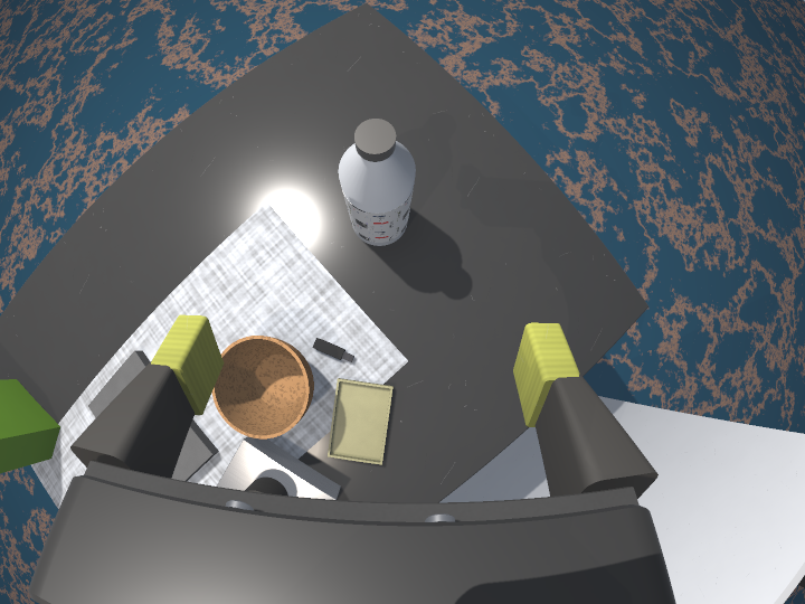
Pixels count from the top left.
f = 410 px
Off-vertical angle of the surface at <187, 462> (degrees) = 90
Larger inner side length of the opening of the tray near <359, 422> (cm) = 8.4
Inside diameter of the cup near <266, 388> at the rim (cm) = 9.2
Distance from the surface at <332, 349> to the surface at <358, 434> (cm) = 10.0
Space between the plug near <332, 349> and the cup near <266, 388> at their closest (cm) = 1.7
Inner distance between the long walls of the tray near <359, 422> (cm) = 5.7
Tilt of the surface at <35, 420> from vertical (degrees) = 0
